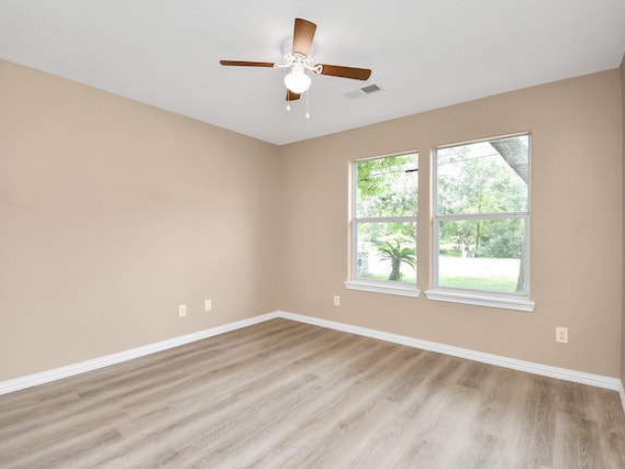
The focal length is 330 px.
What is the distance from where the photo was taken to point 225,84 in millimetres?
2907

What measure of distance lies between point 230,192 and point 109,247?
1.53 meters

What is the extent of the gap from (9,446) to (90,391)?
0.66m

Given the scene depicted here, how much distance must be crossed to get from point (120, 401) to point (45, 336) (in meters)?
0.92

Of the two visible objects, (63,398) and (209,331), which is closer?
(63,398)

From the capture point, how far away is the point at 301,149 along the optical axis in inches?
182

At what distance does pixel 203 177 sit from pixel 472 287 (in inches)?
124

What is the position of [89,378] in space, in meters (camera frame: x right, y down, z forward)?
(-1.85, 1.19, 2.78)

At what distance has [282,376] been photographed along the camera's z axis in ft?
9.29

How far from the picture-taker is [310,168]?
453cm

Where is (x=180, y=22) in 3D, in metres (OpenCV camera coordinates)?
(-0.83, -1.33, 2.10)

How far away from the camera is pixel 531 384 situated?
2638mm

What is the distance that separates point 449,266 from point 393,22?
2332 millimetres

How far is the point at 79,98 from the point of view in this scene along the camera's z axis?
2902 mm

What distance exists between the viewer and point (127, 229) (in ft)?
10.6

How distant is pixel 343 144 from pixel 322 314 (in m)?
2.20

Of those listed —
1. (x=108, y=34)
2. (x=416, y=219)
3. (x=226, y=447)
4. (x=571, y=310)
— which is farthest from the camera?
(x=416, y=219)

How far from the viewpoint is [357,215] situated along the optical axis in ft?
13.9

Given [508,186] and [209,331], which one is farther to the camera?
[209,331]

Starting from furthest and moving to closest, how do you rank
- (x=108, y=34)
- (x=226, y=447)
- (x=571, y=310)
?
(x=571, y=310) → (x=108, y=34) → (x=226, y=447)

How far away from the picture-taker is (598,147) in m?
2.61

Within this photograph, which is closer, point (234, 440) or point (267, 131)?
point (234, 440)

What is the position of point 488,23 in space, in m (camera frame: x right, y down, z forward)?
(1.09, -1.31, 2.06)
